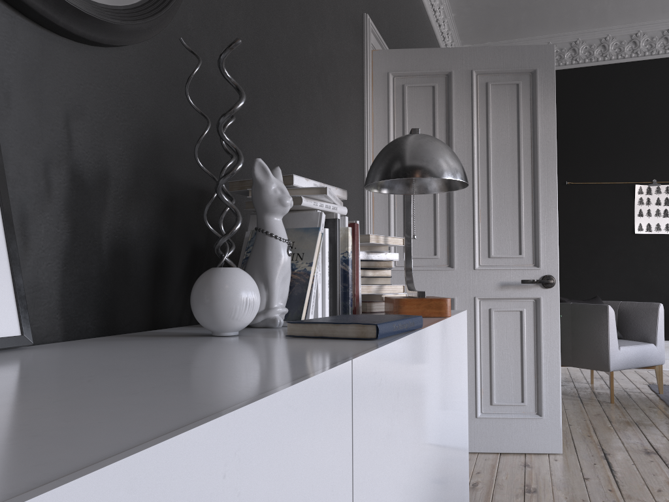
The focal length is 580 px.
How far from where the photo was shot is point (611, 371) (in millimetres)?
4714

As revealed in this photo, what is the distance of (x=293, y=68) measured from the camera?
2307 millimetres

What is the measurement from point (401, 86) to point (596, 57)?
4419mm

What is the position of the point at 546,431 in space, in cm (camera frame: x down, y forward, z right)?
(97, 332, 121)

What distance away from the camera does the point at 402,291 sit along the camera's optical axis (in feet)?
6.84

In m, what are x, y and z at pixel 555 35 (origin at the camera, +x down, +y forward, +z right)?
(-2.68, 6.84, 2.61)

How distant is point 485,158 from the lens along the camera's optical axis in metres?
3.41

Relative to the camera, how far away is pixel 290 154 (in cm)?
227

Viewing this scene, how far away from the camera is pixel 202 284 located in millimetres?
1104

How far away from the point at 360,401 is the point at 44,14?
912mm

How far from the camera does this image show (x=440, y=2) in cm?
585

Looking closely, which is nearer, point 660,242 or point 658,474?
point 658,474

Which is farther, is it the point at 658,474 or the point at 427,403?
the point at 658,474

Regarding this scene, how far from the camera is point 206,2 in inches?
66.6

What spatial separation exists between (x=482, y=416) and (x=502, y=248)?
0.98 m

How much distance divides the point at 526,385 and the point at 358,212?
1409mm

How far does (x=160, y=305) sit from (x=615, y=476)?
2.58 m

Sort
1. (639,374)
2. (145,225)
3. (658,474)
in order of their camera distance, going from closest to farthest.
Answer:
(145,225), (658,474), (639,374)

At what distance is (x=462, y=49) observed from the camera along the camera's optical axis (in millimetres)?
3426

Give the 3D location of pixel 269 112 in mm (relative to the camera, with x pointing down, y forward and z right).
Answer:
(-540, 2091, -235)

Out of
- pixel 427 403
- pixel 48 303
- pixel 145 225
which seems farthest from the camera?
pixel 145 225

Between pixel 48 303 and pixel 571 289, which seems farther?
pixel 571 289

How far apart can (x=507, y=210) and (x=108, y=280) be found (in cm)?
263
